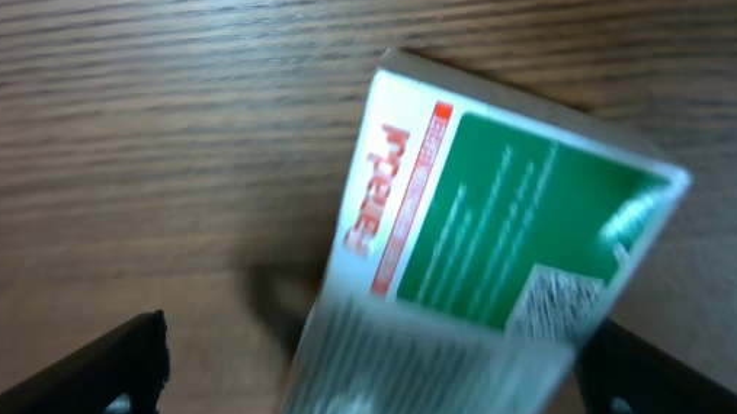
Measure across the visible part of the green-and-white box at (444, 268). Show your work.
Actual size ≈ 4.9 cm
Edge pixels: (335, 238), (605, 312)
Apparent size = √((605 − 335)² + (312 − 238)²) = 280 px
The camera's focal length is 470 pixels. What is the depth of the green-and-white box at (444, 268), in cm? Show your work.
Depth = focal length × actual size ÷ apparent size = 470 × 4.9 ÷ 280 = 8.2 cm
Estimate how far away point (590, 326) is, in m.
0.084
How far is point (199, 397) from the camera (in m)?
0.141
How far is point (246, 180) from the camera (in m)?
0.115
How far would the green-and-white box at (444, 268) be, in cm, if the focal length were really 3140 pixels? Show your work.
Depth = focal length × actual size ÷ apparent size = 3140 × 4.9 ÷ 280 = 55.0 cm
